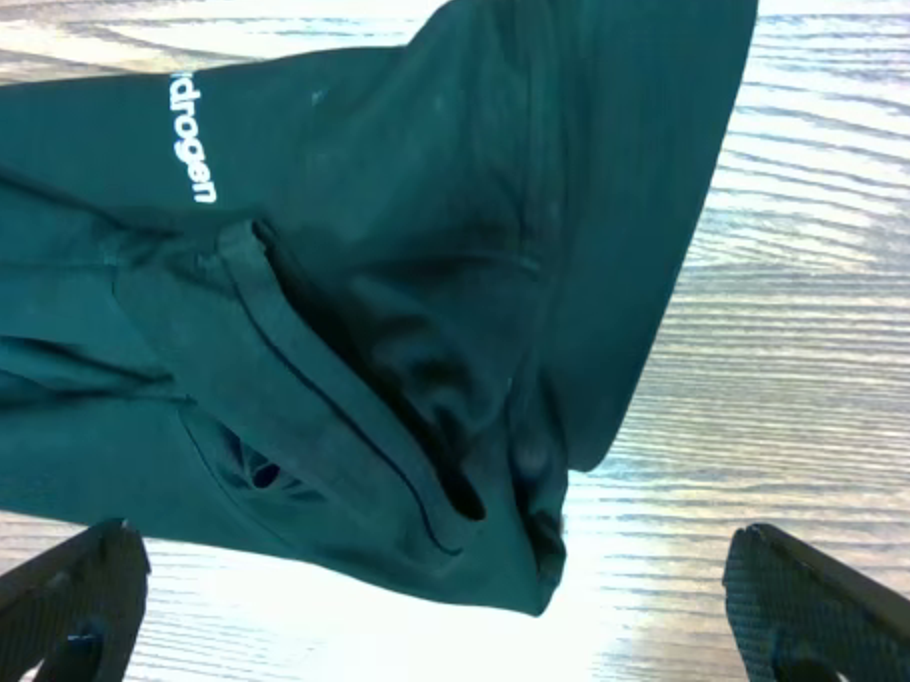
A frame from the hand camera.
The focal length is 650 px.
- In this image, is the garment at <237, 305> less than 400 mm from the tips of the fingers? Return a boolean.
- true
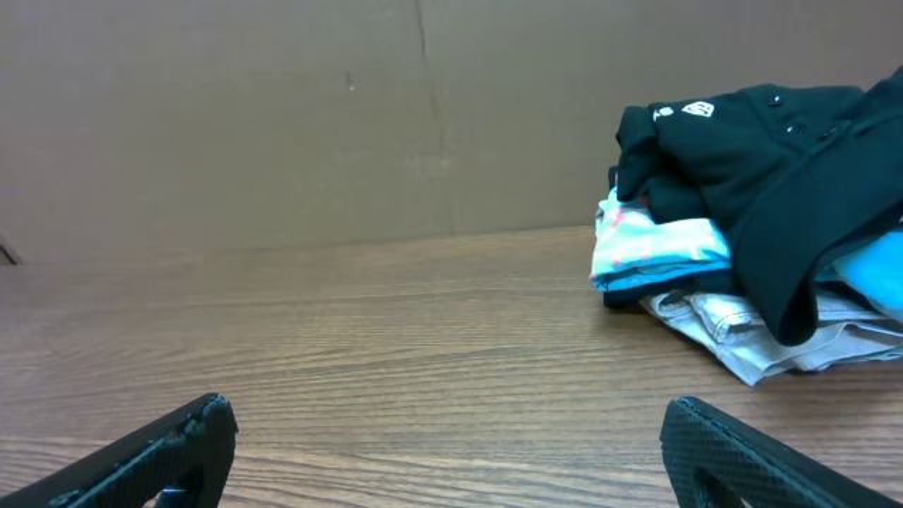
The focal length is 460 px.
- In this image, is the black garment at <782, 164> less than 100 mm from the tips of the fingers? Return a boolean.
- false
